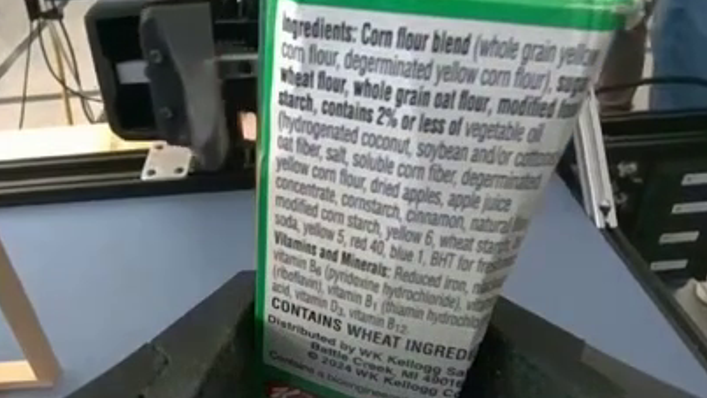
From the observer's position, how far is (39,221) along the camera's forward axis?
55.3 centimetres

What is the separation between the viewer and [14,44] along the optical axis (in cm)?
318.8

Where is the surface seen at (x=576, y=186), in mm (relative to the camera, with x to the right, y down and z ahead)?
(224, -13, 599)

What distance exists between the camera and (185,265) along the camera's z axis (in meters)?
0.505

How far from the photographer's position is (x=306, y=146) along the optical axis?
0.069 m

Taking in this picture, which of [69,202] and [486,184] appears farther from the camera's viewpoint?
[69,202]

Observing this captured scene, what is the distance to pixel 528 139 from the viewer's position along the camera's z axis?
0.063 metres

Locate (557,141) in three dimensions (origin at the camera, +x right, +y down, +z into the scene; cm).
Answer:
(2.2, -0.6, 6.4)

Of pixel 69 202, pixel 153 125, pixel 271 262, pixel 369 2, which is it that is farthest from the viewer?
pixel 69 202

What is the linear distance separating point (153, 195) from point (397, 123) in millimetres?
568

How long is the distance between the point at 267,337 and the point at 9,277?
1.097 feet

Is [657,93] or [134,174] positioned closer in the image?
[134,174]

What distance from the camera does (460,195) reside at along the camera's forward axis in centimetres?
6.8

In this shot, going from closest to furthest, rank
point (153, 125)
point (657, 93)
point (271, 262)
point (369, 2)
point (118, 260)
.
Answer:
point (369, 2) < point (271, 262) < point (153, 125) < point (118, 260) < point (657, 93)

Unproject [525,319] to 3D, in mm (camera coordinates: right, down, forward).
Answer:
(25, 18, 85)

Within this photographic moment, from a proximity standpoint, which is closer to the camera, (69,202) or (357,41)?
(357,41)

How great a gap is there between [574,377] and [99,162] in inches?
25.09

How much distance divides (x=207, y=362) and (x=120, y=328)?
0.420 metres

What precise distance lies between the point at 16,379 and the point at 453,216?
16.98 inches

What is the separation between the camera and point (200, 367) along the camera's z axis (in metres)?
0.066

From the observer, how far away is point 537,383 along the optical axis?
0.228 feet

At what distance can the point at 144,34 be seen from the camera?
8.02 inches
